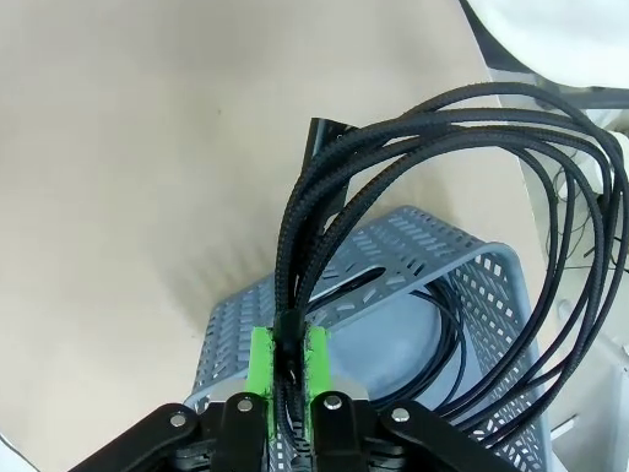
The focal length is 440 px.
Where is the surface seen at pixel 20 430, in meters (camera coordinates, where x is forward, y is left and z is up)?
(0.371, 0.314, -0.212)

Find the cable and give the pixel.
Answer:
(442, 186)

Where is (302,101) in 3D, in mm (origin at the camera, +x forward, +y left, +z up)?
(315, 8, 98)

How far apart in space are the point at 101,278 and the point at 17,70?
0.595 feet

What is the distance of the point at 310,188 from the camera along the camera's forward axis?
0.126 meters

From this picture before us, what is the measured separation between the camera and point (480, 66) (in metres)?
0.328

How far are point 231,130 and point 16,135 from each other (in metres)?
0.171

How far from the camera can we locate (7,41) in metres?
0.257

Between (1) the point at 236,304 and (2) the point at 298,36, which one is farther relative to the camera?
(1) the point at 236,304

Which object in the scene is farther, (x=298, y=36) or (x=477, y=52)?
(x=477, y=52)

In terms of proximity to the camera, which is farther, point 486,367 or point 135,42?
point 486,367

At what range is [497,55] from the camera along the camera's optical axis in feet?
1.116

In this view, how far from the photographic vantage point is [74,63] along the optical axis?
0.902ft

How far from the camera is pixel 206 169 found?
0.320m

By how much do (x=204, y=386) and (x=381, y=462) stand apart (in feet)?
0.557

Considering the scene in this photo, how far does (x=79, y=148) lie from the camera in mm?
297

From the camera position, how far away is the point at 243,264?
0.350 metres

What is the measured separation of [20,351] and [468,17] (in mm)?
494
